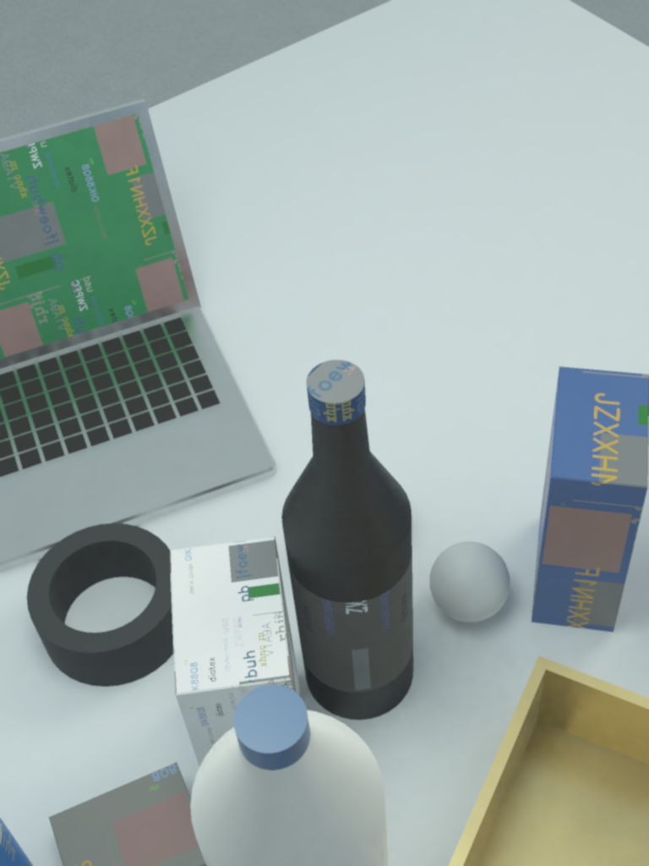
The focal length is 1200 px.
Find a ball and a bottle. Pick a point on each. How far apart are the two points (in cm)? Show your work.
Ball: at (469, 581), depth ~ 82.0 cm
Bottle: at (350, 556), depth ~ 67.0 cm
Difference across the image ~ 9.1 cm
Depth difference = 82.0 - 67.0 = 15.0 cm
Total distance = sqrt(difference across the image**2 + depth difference**2) = sqrt(9.1**2 + 15.0**2) = 17.5 cm
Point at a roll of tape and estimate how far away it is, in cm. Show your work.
Location: (87, 569)
Edges: (96, 525), (102, 686)
Size in the image = sqrt((102 - 96)**2 + (686 - 525)**2) = 161 px
Real size ~ 11.6 cm
Distance from the camera = focal length * real size / size in the image = 1200 * 11.6 / 161 = 86.5 cm
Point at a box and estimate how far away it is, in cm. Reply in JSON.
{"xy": [591, 496], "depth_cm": 73.3}
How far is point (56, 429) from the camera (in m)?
0.985
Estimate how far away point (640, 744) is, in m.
0.766
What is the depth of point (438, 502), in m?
0.929
